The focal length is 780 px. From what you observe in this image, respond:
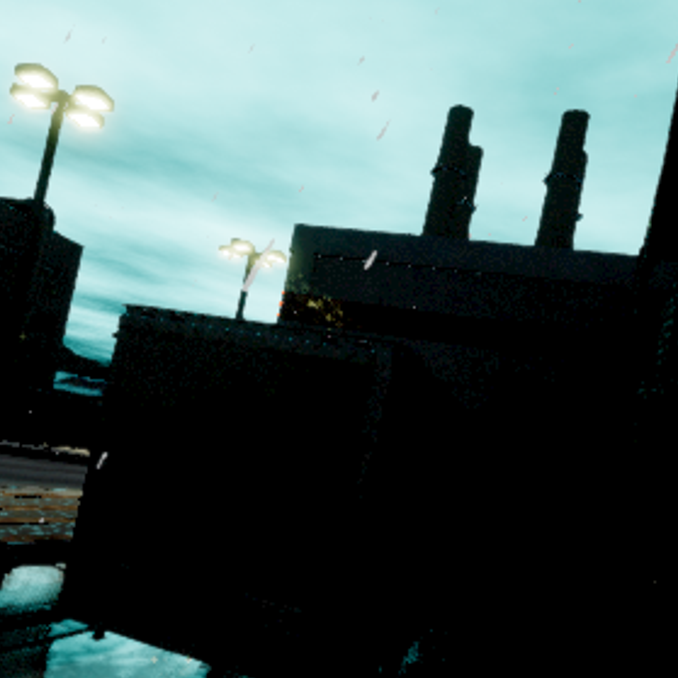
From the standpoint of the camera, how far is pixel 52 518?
976cm

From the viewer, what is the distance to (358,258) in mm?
27285

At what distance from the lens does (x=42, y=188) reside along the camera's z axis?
17.9 meters

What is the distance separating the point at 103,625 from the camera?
20.8 ft
